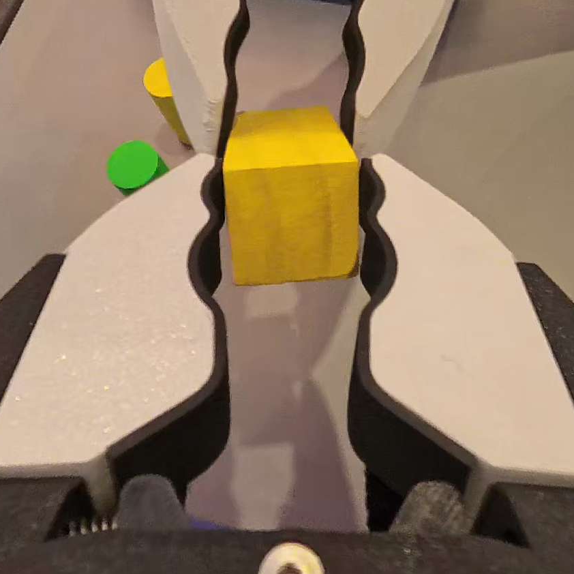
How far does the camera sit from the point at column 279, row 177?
Estimated at 11.8 centimeters.
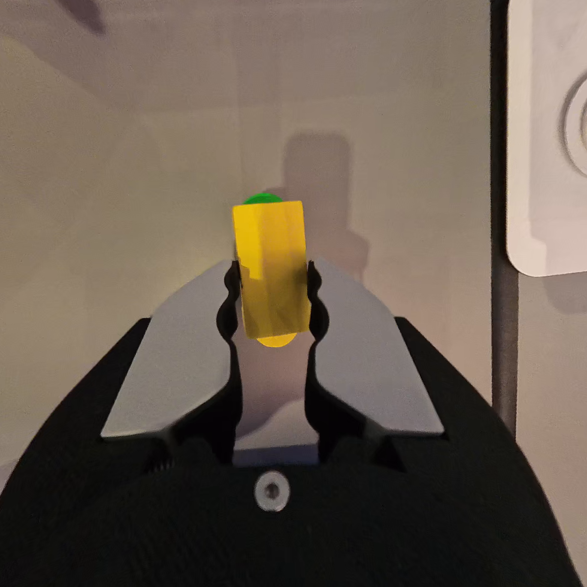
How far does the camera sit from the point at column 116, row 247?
Estimated at 22.0 centimeters.
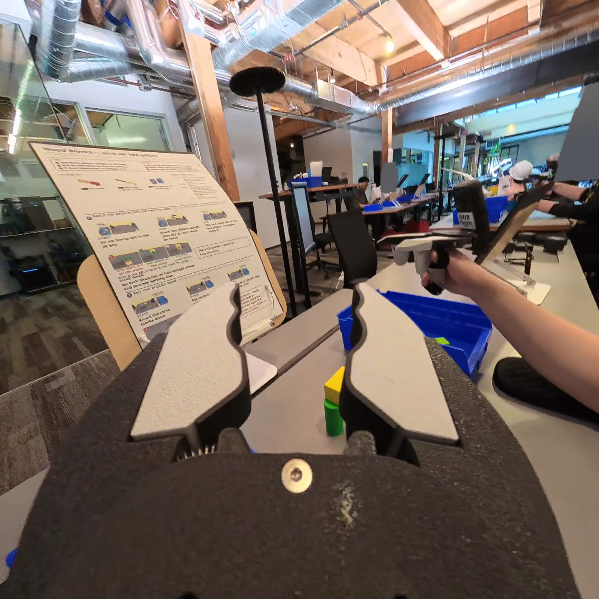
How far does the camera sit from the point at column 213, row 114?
Estimated at 270.2 centimeters.
